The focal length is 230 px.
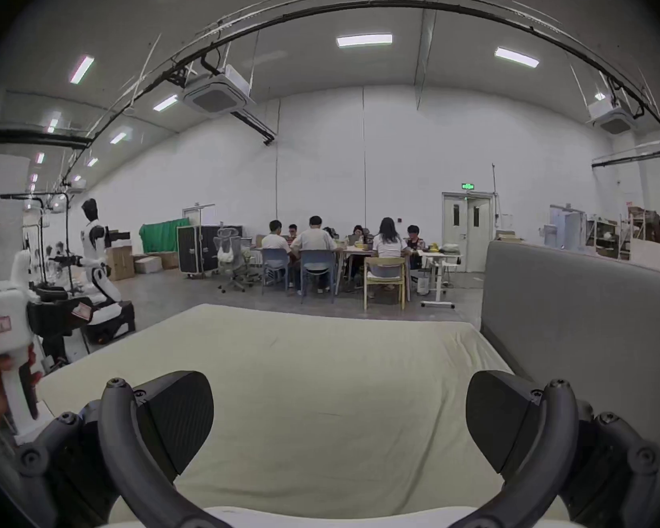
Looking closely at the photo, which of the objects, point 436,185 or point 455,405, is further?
point 436,185

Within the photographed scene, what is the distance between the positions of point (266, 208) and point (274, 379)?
635.9 centimetres

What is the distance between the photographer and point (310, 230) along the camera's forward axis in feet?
10.82

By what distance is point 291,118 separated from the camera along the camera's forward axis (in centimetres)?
596.6

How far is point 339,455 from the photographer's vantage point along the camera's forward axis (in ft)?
1.44

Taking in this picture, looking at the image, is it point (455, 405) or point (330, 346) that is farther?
point (330, 346)

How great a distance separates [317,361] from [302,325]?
419 mm

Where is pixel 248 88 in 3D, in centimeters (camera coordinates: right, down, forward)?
(-142.3, -300.3, 301.0)

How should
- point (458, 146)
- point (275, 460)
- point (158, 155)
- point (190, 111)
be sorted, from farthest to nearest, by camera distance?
point (158, 155)
point (190, 111)
point (458, 146)
point (275, 460)

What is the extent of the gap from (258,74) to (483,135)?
21.068 ft

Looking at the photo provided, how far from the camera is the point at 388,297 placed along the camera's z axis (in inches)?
141.45

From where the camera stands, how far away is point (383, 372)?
81.2 cm

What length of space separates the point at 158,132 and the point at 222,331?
9.84 meters

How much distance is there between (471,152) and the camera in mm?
4965

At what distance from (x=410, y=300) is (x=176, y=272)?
263.96 inches

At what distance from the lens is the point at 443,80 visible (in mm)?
4534

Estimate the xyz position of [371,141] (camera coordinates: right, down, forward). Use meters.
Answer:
(1.104, -3.347, 5.567)

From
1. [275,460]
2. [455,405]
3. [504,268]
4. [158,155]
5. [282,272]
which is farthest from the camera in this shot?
[158,155]

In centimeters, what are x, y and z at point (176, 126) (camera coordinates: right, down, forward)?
(-602.5, -531.8, 649.9)

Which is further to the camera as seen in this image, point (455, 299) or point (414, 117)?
point (414, 117)

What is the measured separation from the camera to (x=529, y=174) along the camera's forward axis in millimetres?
4583

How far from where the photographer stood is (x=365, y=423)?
55.4cm

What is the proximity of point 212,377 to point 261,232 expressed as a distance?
629.9 centimetres
